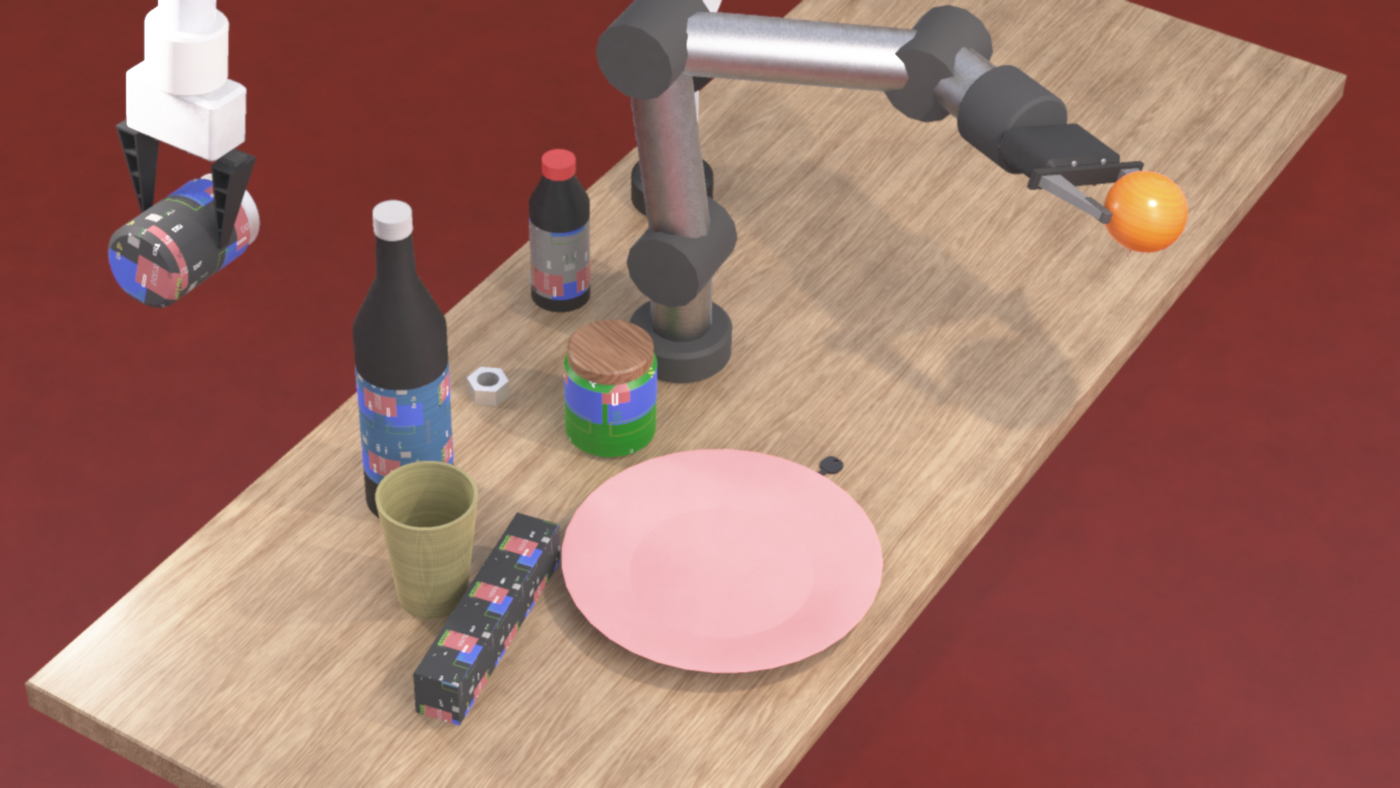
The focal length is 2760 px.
pixel (x=668, y=117) camera distance	7.6 feet
the jar located at (x=177, y=244)–the nut located at (x=482, y=389) distance	1.0 feet
the nut located at (x=482, y=389) camera range	8.0 feet
the jar located at (x=177, y=244) z-depth	7.8 feet
pixel (x=65, y=189) observed depth	12.3 feet
